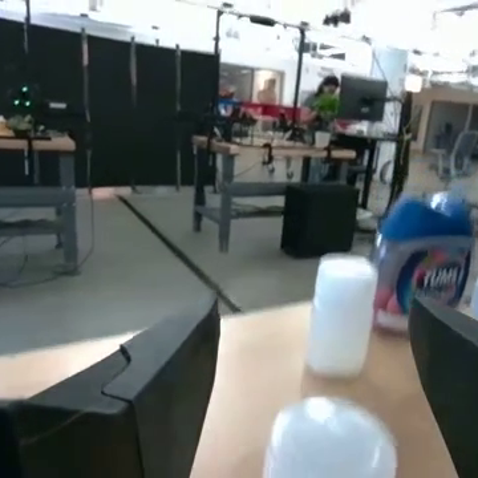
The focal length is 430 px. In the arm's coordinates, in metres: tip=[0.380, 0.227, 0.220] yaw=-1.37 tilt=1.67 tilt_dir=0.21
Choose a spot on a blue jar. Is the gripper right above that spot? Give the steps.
Blue jar: pixel (425, 271)
Where the gripper would land: below the picture
Gap right in the picture: about 0.084 m
Gap up in the picture: about 0.160 m
Picture right, in the arm's axes = (cos(yaw), sin(yaw)) = (cos(-1.37), sin(-1.37)) = (0.199, -0.980)
Picture up, in the arm's axes = (-sin(yaw), cos(yaw)) = (0.980, 0.199)
Move = gap right * picture right + gap up * picture up = 0.084 * (0.199, -0.980) + 0.160 * (0.980, 0.199) = (0.174, -0.050) m
Goal = tip + move = (0.380, 0.227) + (0.174, -0.050) = (0.554, 0.177) m
Length of the move = sqrt(0.174^2 + (-0.050)^2) = 0.181 m
Lined up (within 0.02 m)? 0.181 >= 0.02, so no
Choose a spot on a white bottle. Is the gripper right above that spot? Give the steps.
White bottle: pixel (340, 312)
Where the gripper would land: below the picture
Gap right in the picture: about 0.024 m
Gap up in the picture: about 0.108 m
Picture right, in the arm's axes = (cos(yaw), sin(yaw)) = (cos(-1.37), sin(-1.37)) = (0.199, -0.980)
Picture up, in the arm's axes = (-sin(yaw), cos(yaw)) = (0.980, 0.199)
Move = gap right * picture right + gap up * picture up = 0.024 * (0.199, -0.980) + 0.108 * (0.980, 0.199) = (0.111, -0.002) m
Goal = tip + move = (0.380, 0.227) + (0.111, -0.002) = (0.491, 0.225) m
Length of the move = sqrt(0.111^2 + (-0.002)^2) = 0.111 m
Lined up (within 0.02 m)? 0.111 >= 0.02, so no
